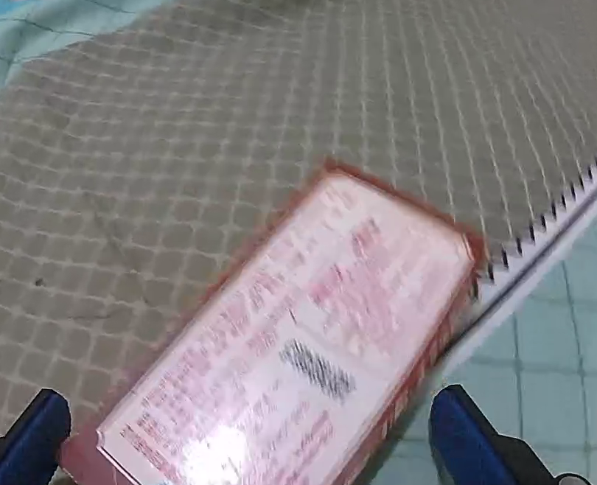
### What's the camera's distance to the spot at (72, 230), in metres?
Maybe 0.154 metres.

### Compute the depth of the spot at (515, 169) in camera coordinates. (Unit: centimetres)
That's 17.9 centimetres.

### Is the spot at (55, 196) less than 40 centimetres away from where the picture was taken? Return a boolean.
True

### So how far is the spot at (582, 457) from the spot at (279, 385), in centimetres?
Roughly 10.2 centimetres.

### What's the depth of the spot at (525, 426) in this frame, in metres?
Its depth is about 0.118 metres.

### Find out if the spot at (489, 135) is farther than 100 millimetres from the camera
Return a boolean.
True

